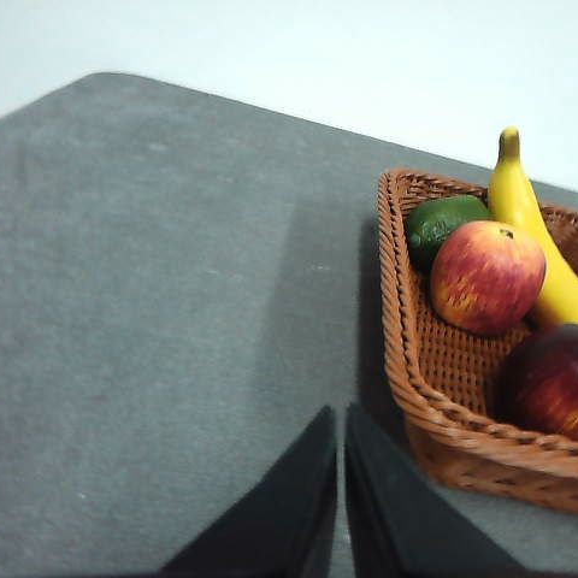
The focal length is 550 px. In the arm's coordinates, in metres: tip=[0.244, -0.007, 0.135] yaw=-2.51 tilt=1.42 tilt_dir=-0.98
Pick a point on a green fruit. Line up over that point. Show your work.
Green fruit: at (435, 217)
Where the gripper would land: below the picture
Gap right in the picture ~ 0.081 m
Gap up in the picture ~ 0.275 m
Picture right, in the arm's axes = (cos(yaw), sin(yaw)) = (cos(-2.51), sin(-2.51)) = (-0.807, -0.590)
Picture up, in the arm's axes = (-sin(yaw), cos(yaw)) = (0.590, -0.807)
Move = gap right * picture right + gap up * picture up = 0.081 * (-0.807, -0.590) + 0.275 * (0.590, -0.807) = (0.097, -0.270) m
New position = tip + move = (0.244, -0.007) + (0.097, -0.270) = (0.341, -0.277) m
Distance to move = sqrt(0.097**2 + (-0.270)**2) = 0.287 m
Lined up before the move (within 0.02 m)? 0.287 >= 0.02, so no
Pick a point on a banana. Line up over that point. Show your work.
Banana: at (566, 300)
Where the gripper would land: below the picture
Gap right in the picture ~ 0.167 m
Gap up in the picture ~ 0.217 m
Picture right, in the arm's axes = (cos(yaw), sin(yaw)) = (cos(-2.51), sin(-2.51)) = (-0.807, -0.590)
Picture up, in the arm's axes = (-sin(yaw), cos(yaw)) = (0.590, -0.807)
Move = gap right * picture right + gap up * picture up = 0.167 * (-0.807, -0.590) + 0.217 * (0.590, -0.807) = (-0.007, -0.274) m
New position = tip + move = (0.244, -0.007) + (-0.007, -0.274) = (0.237, -0.281) m
Distance to move = sqrt((-0.007)**2 + (-0.274)**2) = 0.274 m
Lined up before the move (within 0.02 m)? 0.274 >= 0.02, so no
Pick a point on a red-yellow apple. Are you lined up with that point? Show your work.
Red-yellow apple: at (489, 270)
Where the gripper would land: below the picture
Gap right in the picture ~ 0.102 m
Gap up in the picture ~ 0.198 m
Picture right, in the arm's axes = (cos(yaw), sin(yaw)) = (cos(-2.51), sin(-2.51)) = (-0.807, -0.590)
Picture up, in the arm's axes = (-sin(yaw), cos(yaw)) = (0.590, -0.807)
Move = gap right * picture right + gap up * picture up = 0.102 * (-0.807, -0.590) + 0.198 * (0.590, -0.807) = (0.035, -0.220) m
New position = tip + move = (0.244, -0.007) + (0.035, -0.220) = (0.279, -0.227) m
Distance to move = sqrt(0.035**2 + (-0.220)**2) = 0.223 m
Lined up (within 0.02 m)? 0.223 >= 0.02, so no
